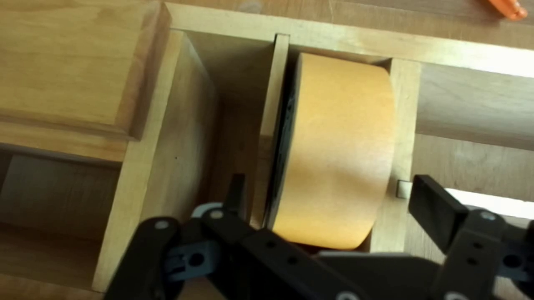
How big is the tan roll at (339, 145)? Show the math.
True size ≈ 10.8 cm
Edges: (324, 246), (352, 62)
Size in pixels = √((352 - 324)² + (246 - 62)²) = 186 px
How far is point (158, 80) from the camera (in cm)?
18.0
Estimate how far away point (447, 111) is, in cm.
24.9
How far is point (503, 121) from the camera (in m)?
0.250
